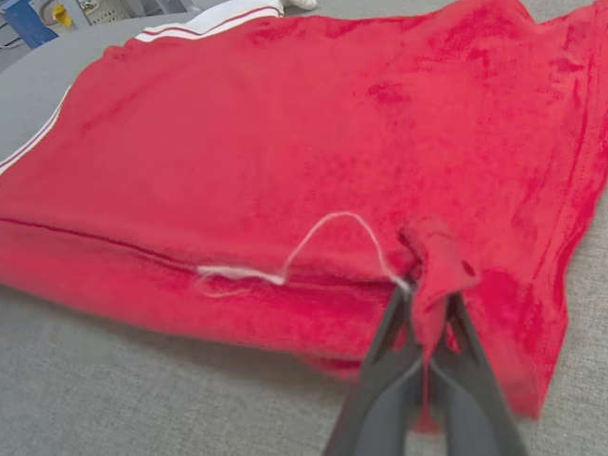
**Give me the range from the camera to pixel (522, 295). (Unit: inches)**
5.8

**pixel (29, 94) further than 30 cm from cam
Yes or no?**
Yes

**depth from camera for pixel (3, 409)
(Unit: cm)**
24.9

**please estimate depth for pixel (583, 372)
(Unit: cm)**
13.5

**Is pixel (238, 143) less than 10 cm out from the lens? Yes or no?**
No

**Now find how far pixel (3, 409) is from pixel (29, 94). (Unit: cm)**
33.6

